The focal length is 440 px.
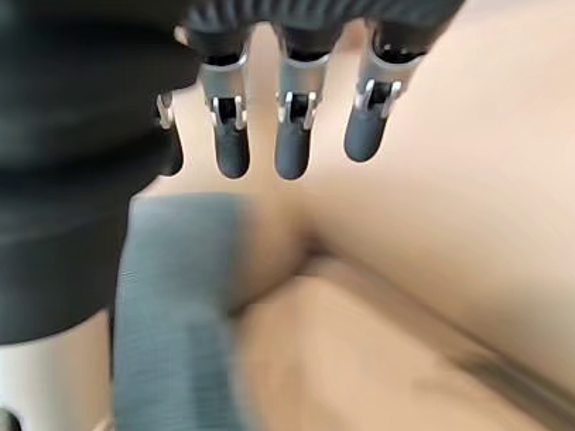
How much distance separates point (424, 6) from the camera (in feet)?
0.300

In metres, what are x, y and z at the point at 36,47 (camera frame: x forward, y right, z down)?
(0.041, -0.024, -0.016)

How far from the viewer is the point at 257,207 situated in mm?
410

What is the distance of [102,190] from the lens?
0.051 meters

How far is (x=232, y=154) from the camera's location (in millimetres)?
183

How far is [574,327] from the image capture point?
212 mm

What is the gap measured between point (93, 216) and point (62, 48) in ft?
0.061

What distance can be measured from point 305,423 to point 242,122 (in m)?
0.169

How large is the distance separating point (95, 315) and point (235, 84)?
0.348 ft

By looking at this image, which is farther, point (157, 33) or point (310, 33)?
point (310, 33)

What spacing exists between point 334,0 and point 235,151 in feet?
0.341

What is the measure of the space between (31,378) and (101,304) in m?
0.013

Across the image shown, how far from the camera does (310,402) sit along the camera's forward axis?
25.9 cm

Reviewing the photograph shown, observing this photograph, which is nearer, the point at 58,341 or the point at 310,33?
the point at 58,341

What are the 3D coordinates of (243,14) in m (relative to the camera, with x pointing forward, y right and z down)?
(0.080, -0.008, -0.034)

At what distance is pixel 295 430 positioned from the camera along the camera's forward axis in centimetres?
24.2

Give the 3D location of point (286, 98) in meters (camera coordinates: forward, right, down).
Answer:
(0.165, -0.001, -0.041)

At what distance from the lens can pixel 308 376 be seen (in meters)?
0.278

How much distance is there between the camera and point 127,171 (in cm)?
5.5
